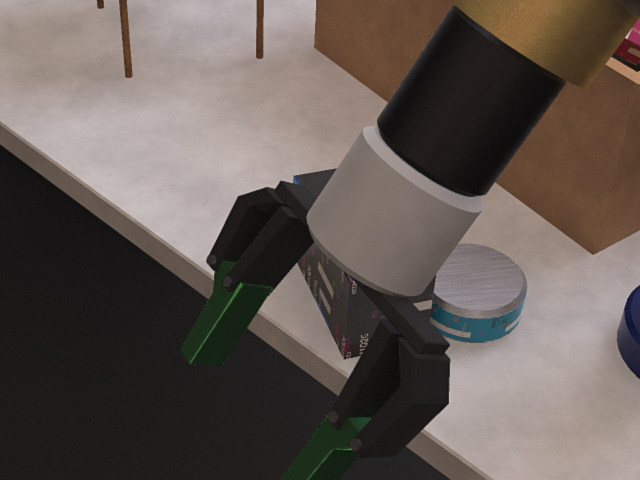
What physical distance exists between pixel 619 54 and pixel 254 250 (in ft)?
2.070

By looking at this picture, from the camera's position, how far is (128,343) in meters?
1.996

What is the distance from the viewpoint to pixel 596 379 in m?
0.839

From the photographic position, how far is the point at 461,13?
15.89 inches

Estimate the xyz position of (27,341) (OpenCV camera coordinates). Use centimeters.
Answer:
(-51.9, 18.0, 199.0)

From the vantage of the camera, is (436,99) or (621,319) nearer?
(436,99)

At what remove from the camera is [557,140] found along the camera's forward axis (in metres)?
0.933

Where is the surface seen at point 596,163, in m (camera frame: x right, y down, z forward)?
(0.223, -0.062, 0.905)

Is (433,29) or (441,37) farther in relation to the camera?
(433,29)

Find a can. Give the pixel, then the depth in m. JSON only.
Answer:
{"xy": [478, 295], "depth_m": 0.853}

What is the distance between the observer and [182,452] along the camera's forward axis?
181.6cm

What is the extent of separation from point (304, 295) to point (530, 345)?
181 mm

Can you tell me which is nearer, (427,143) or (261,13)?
(427,143)

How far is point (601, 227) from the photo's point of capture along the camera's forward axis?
0.930m

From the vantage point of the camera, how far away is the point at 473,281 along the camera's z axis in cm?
86.5

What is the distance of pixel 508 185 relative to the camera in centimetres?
100.6

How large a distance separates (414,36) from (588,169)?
22.3 centimetres

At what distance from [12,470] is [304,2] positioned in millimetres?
941
